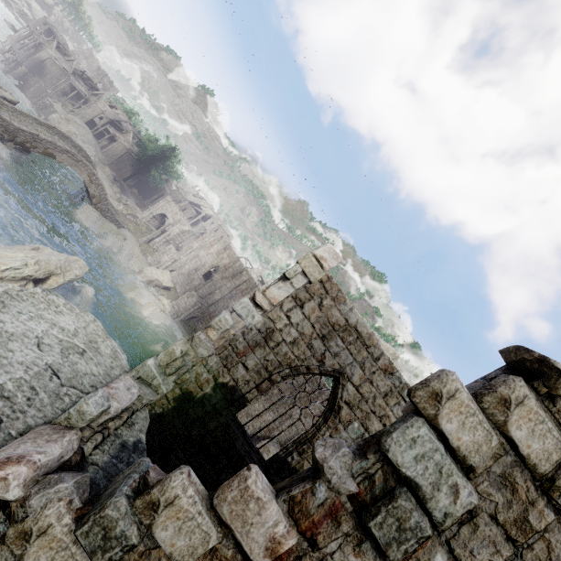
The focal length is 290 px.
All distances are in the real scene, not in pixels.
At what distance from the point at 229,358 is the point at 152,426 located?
8.50 feet

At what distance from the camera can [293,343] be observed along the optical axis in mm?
7750

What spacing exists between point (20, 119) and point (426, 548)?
41.7m

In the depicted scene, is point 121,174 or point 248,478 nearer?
point 248,478

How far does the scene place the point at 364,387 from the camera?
25.5 feet

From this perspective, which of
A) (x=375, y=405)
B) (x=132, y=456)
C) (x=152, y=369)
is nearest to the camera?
(x=132, y=456)

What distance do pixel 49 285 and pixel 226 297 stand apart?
72.2ft

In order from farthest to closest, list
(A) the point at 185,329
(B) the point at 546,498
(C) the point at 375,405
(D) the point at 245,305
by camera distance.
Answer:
(A) the point at 185,329 → (C) the point at 375,405 → (D) the point at 245,305 → (B) the point at 546,498

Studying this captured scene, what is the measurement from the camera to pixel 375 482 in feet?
7.21

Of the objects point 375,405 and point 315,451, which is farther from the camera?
point 375,405

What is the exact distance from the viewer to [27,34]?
70.5 metres

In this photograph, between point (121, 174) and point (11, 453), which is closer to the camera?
point (11, 453)

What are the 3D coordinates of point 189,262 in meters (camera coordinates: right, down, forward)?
(-13.12, -2.65, 42.24)

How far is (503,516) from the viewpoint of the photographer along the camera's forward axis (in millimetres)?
2222

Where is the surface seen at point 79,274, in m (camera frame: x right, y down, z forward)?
(-13.21, -0.42, 19.09)

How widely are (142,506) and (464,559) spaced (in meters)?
2.37

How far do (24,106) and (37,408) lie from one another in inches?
2525

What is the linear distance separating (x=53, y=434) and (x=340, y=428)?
6.72m

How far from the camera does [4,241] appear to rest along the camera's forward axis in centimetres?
1995

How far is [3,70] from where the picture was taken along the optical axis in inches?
1940

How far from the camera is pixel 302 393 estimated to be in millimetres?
30642

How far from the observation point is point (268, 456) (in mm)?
25570

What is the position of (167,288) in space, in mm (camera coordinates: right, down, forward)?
(-15071, 1099, 39087)
